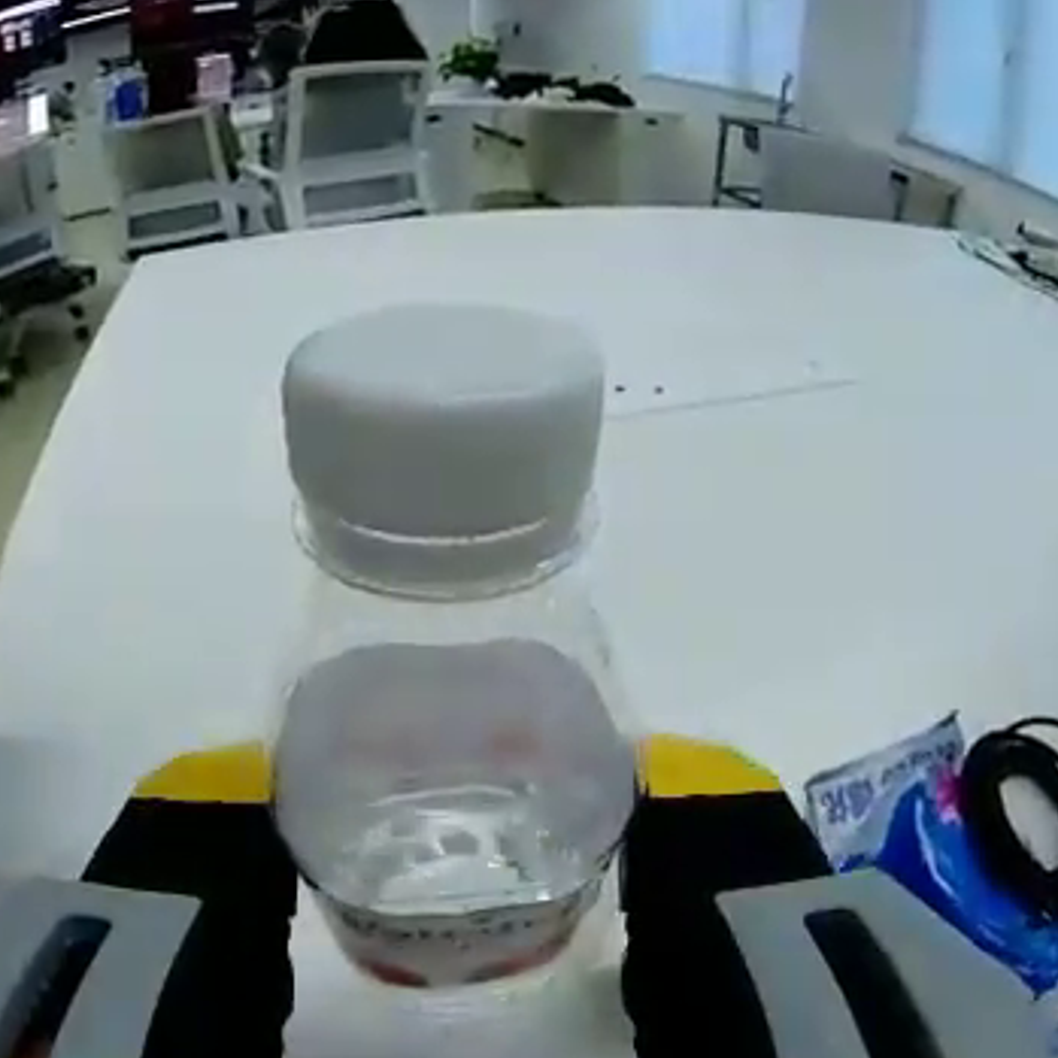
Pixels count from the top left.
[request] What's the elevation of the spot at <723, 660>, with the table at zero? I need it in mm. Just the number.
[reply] 0
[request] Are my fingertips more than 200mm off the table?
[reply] nope
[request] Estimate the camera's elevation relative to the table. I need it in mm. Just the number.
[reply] 261
